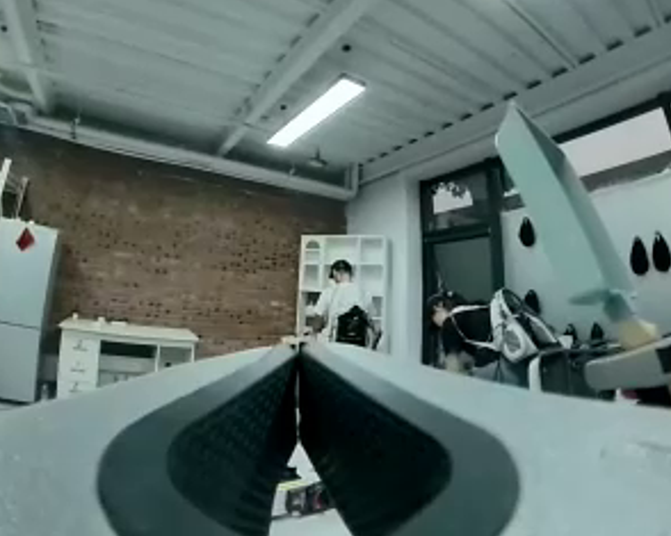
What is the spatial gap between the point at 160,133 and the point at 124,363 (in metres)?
2.60

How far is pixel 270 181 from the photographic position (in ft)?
13.15

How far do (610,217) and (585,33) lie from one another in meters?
1.52

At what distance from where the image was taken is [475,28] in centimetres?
187.8

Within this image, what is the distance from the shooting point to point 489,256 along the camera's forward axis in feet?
11.45

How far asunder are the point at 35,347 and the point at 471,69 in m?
4.27

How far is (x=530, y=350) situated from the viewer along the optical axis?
1.66 metres

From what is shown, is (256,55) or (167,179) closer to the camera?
(256,55)

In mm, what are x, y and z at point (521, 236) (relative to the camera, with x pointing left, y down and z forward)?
(-1807, -244, 3196)

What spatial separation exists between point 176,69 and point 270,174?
1719 mm

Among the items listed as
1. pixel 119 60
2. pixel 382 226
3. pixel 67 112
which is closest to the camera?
pixel 119 60

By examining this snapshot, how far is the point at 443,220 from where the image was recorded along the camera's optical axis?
3930 millimetres

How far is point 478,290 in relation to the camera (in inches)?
142.44

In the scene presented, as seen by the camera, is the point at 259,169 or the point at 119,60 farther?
the point at 259,169

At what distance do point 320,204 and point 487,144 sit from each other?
2363 millimetres

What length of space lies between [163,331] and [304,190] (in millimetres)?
2366

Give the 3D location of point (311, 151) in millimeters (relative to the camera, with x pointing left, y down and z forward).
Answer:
(287, -1422, 4067)

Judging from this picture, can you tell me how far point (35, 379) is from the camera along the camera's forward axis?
2.38 meters

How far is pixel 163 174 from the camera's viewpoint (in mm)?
3506

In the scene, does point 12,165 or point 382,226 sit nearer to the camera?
point 12,165

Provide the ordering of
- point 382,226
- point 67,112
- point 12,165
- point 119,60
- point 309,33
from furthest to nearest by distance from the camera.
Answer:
point 382,226, point 67,112, point 12,165, point 119,60, point 309,33

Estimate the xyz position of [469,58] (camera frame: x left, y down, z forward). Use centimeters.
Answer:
(-105.0, -151.8, 219.9)

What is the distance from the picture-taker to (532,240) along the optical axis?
122.36 inches
